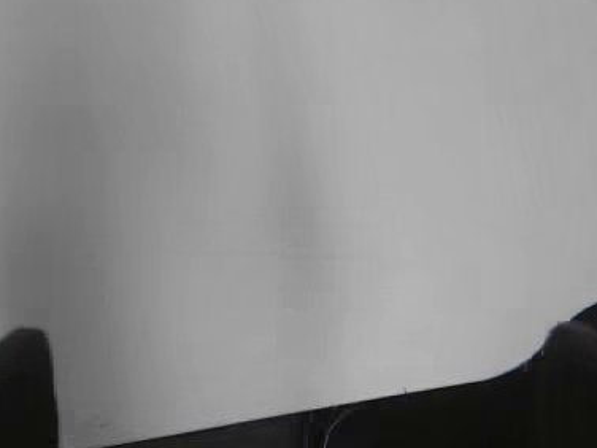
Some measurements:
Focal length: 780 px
(1) Work out how far the point at (x=56, y=72) is from the camera's viewpoint.
Solution: 35.1 cm
(2) Is the separation between the table located at (x=199, y=340) and the camera under 10 cm? Reply YES or NO.
Solution: NO
(3) Tell me the distance between the camera and the point at (x=184, y=126).
Solution: 35.0 cm
(4) Depth estimate for the point at (x=456, y=350), please.
Solution: 34.8 cm
